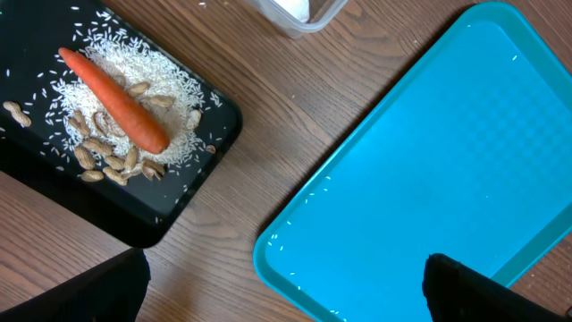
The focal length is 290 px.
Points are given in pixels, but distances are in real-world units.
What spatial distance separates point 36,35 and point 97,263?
25.2 centimetres

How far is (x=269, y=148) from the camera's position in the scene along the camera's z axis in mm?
329

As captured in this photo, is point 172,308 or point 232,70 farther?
point 172,308

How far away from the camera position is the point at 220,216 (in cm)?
34.2

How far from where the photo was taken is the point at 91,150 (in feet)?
1.00

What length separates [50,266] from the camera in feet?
1.11

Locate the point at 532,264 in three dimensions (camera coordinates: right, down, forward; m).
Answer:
(0.319, 0.133, 0.375)

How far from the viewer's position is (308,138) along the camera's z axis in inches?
13.02

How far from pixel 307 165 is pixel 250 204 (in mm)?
81

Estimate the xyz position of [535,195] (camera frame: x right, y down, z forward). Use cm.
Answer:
(31.9, 4.3, 36.9)

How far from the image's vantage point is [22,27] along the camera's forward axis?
0.914 ft

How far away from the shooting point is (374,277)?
0.37 metres

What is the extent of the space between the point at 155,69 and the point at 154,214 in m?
0.16

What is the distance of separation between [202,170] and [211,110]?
0.07 metres

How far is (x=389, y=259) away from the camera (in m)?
0.37

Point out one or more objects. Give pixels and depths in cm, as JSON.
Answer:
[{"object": "carrot", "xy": [112, 100], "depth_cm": 27.6}]

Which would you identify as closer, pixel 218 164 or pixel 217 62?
pixel 217 62

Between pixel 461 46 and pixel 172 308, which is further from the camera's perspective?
pixel 172 308
